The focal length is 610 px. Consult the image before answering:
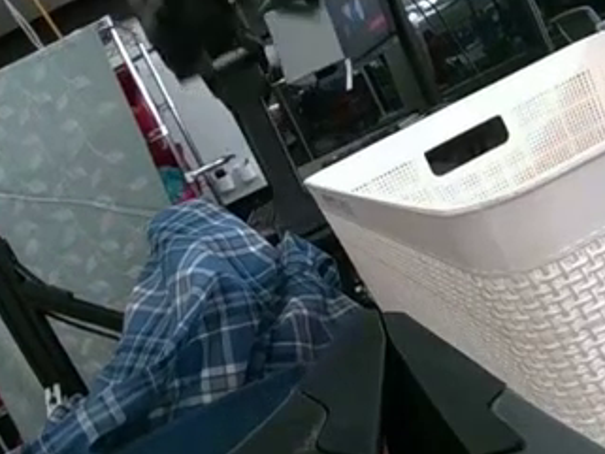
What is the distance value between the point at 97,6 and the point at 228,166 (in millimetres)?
1499

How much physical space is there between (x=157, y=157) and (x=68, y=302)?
5.684 feet

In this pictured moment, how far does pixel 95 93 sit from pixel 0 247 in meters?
1.738

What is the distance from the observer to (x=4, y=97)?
2.343m

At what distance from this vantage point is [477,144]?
1.815 ft

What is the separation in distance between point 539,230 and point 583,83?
0.429 m

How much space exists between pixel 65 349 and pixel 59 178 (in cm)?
173.1

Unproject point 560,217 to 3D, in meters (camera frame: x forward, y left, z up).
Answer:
(0.184, -0.079, 0.003)

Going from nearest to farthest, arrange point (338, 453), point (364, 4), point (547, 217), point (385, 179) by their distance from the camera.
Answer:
1. point (338, 453)
2. point (547, 217)
3. point (385, 179)
4. point (364, 4)

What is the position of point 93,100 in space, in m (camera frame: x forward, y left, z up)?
(2.356, 0.786, 0.477)

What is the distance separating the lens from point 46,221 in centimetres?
235.9

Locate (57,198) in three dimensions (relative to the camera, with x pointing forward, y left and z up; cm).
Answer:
(235.8, 92.1, 10.6)

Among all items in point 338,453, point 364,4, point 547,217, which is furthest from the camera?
point 364,4

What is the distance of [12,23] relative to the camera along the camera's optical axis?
346.4cm

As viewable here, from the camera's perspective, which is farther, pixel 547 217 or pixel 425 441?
pixel 547 217

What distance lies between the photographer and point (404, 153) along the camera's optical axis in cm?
54.8

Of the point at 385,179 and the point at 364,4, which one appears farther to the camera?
the point at 364,4

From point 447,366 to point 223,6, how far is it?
1.342 ft

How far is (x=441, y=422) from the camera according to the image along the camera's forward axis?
0.068 metres

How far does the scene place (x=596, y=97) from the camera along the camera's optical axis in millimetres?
549

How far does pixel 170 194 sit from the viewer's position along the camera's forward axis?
7.827 feet

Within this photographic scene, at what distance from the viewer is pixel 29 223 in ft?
7.732

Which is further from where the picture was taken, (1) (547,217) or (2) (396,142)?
(2) (396,142)
